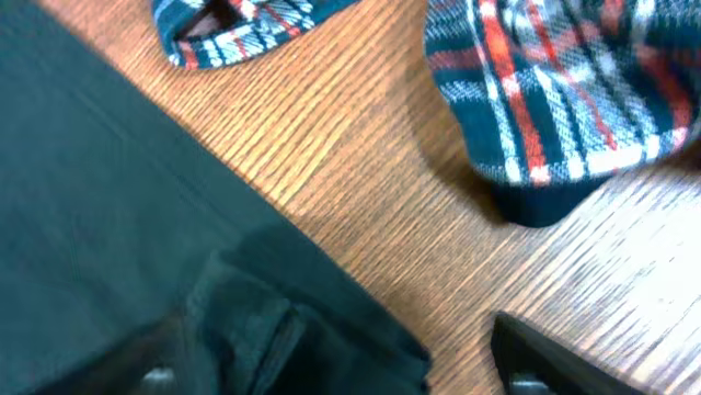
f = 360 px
**Question:** Estimate how far the point at <687, 302> lies from the point at <225, 354> in the physical scene.
a. 32.7 cm b. 6.8 cm c. 71.6 cm d. 14.9 cm
**Answer:** d

**Question:** How far is the point at <220, 132> from where the picture was taken?
a. 46.2 cm b. 25.3 cm c. 7.6 cm d. 13.8 cm
**Answer:** d

**Question:** How far is the point at <213, 232> from me, looking through this camera?
a. 13.4 cm b. 19.6 cm
**Answer:** a

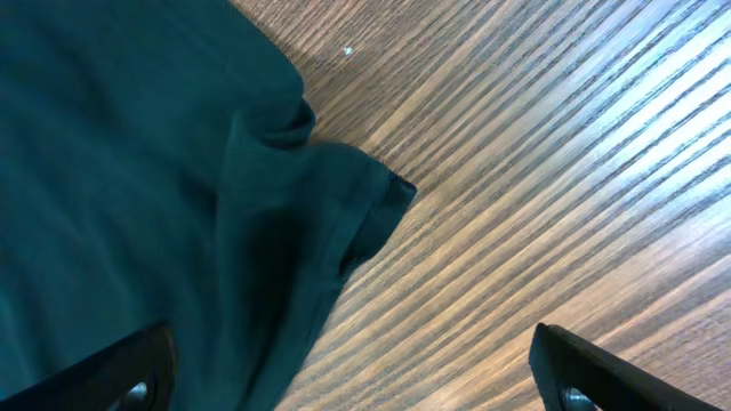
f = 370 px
**Question:** Estimate how far the point at <210, 120> lies from the point at <432, 369> in the physical scene.
a. 2.1 cm b. 4.0 cm c. 7.6 cm d. 14.5 cm
**Answer:** d

**Question:** How far is the point at <688, 312> from where the picture was taken?
a. 32.9 cm b. 15.0 cm
**Answer:** b

**Question:** How far is the point at <210, 120> from me, looking through this camera?
a. 7.7 cm b. 14.2 cm
**Answer:** b

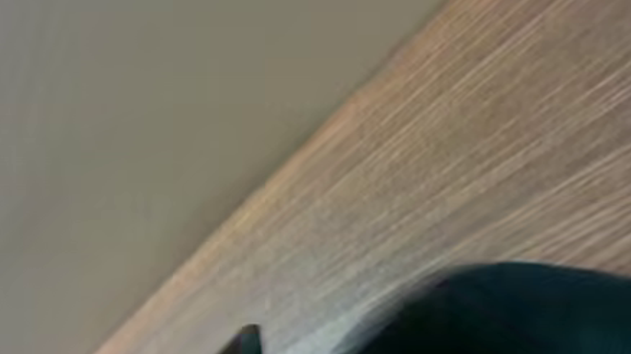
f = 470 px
**Question:** Estimate how far the point at <222, 3> lies from the point at <489, 302> in the physical scene.
a. 16.0 cm b. 23.3 cm
**Answer:** a

**Question:** How far is the point at <467, 183> from where the picture was taken?
a. 20.0 cm b. 9.8 cm c. 2.4 cm d. 4.9 cm
**Answer:** a

**Question:** How far is the point at <562, 327> from me, looking through this camera?
a. 15.3 cm b. 33.4 cm
**Answer:** a

